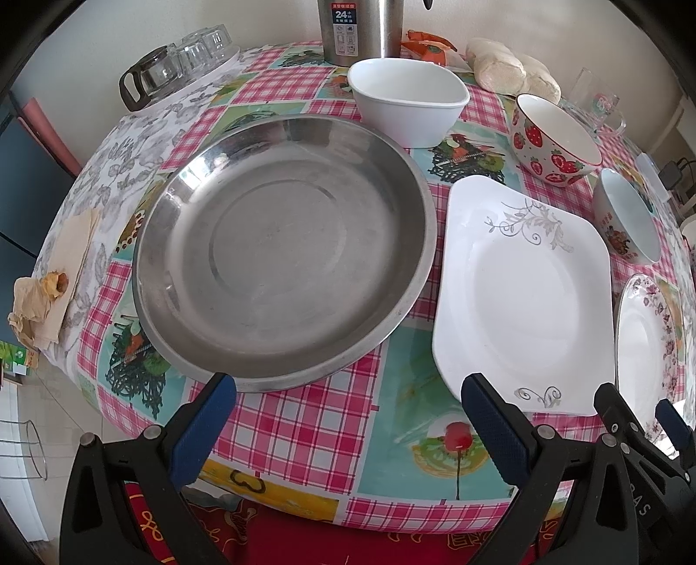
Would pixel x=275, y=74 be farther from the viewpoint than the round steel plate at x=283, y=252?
Yep
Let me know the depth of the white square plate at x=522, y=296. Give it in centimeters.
~16.8 cm
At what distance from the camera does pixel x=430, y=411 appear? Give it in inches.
~6.0 in
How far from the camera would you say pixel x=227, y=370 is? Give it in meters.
~0.147 m
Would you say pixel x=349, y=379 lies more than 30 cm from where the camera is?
Nope
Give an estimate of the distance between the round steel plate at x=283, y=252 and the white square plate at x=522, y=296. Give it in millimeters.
~183 mm
